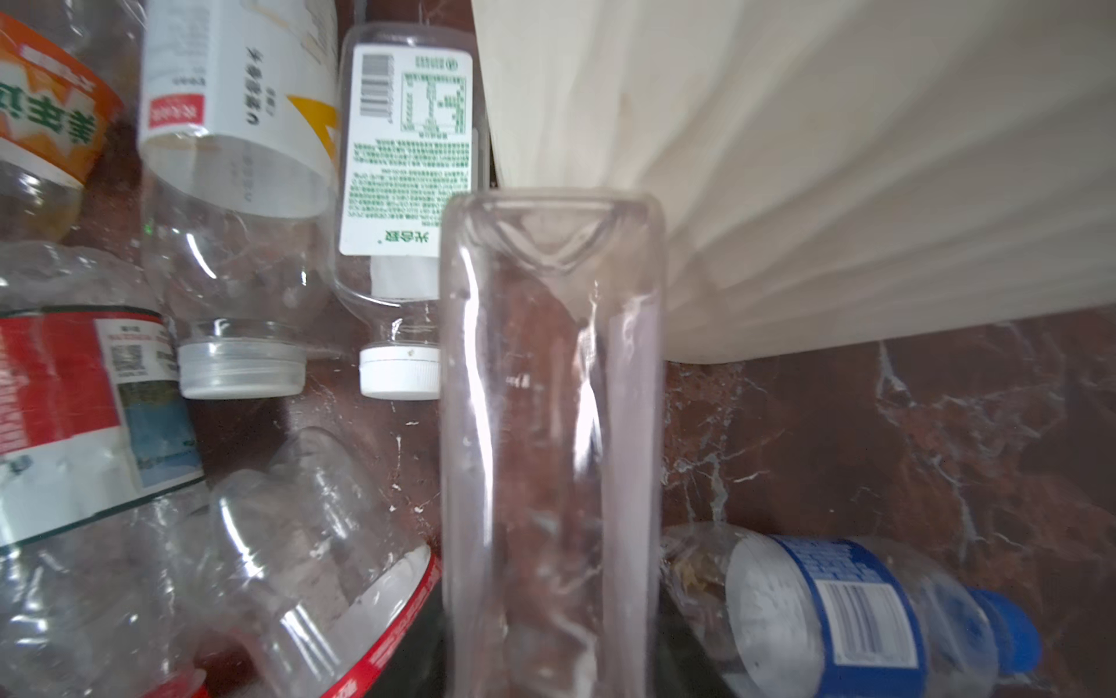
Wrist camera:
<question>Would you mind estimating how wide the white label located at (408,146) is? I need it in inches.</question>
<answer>Just about 2.1 in.</answer>
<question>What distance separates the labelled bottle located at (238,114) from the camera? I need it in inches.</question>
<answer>5.6 in.</answer>
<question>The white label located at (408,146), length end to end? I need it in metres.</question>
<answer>Estimated 0.092 m.</answer>
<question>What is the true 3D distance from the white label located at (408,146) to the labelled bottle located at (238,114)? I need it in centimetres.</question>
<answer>6.0 cm or so.</answer>
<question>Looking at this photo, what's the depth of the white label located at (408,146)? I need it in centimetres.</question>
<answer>About 17.2 cm from the camera.</answer>
